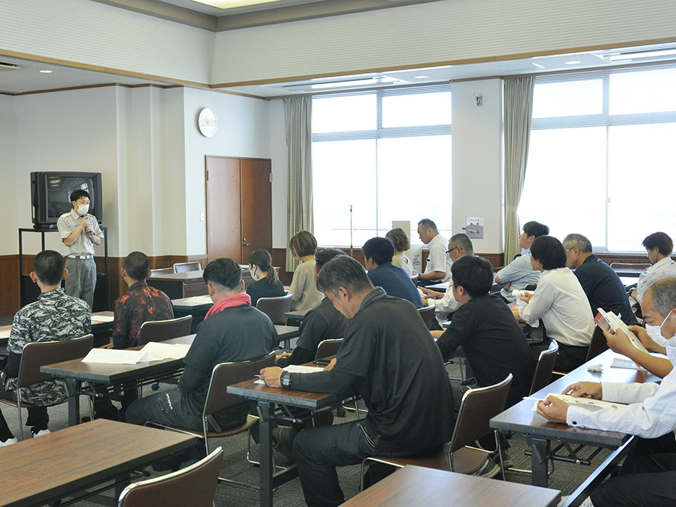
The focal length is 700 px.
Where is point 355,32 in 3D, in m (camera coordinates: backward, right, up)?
(-8.47, 0.21, 2.70)

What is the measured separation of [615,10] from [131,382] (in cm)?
598

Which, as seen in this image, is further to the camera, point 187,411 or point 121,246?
point 121,246

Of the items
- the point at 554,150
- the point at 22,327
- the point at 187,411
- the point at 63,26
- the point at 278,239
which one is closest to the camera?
the point at 187,411

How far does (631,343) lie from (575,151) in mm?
6492

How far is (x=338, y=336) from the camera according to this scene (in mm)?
4192

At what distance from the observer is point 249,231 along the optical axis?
35.1 ft

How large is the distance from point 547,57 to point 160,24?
4.65 metres

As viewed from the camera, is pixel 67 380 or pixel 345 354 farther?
pixel 67 380

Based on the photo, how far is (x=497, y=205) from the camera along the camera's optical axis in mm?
9165

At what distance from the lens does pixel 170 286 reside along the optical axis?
7552mm

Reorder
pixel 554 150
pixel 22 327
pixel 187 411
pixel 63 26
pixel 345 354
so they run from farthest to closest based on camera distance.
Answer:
pixel 554 150 → pixel 63 26 → pixel 22 327 → pixel 187 411 → pixel 345 354

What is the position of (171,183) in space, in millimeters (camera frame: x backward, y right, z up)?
(-9494, -2264, 955)

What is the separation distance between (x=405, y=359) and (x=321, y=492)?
0.81m

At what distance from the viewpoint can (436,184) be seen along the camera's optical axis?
32.3 ft

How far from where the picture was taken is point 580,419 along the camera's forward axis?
2.46m

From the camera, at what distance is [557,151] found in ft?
29.7

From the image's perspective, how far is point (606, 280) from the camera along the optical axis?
5135 millimetres

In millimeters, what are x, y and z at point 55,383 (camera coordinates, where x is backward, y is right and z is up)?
(-4265, -1726, -795)

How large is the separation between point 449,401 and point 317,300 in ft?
10.4

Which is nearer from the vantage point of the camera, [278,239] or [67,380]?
[67,380]

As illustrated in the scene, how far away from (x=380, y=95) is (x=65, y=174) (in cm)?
447

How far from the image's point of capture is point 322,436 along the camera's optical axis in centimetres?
312
